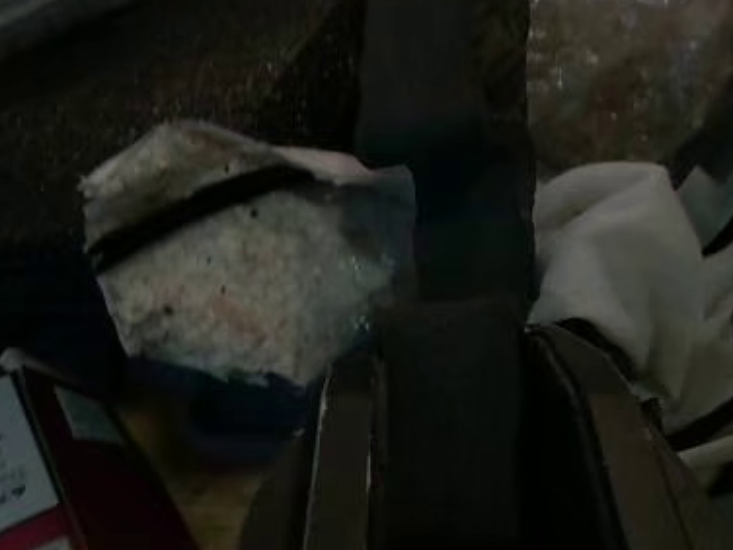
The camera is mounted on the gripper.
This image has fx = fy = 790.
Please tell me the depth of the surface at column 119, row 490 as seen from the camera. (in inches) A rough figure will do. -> The depth is 7 inches.
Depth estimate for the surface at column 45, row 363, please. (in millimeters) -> It's about 199 millimeters away.
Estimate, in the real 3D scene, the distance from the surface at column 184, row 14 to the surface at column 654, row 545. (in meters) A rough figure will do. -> Roughly 0.19 meters.
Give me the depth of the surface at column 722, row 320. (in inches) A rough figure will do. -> 5 inches, roughly.
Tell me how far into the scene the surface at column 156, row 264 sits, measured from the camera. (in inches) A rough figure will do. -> 5 inches or so.
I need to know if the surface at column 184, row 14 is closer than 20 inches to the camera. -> yes
